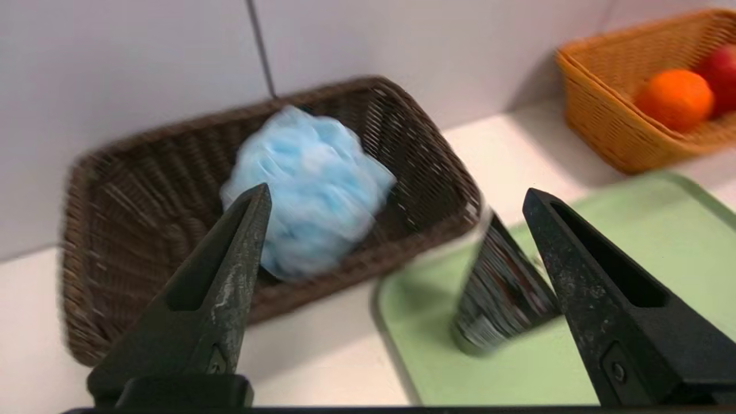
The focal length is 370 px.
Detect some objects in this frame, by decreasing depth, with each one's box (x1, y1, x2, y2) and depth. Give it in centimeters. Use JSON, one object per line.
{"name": "orange wicker basket", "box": [557, 9, 736, 174], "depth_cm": 48.3}
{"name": "orange fruit", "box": [634, 70, 714, 132], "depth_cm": 39.3}
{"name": "green tray", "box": [378, 172, 736, 405], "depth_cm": 37.2}
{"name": "dark brown wicker basket", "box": [62, 78, 481, 365], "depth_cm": 33.8}

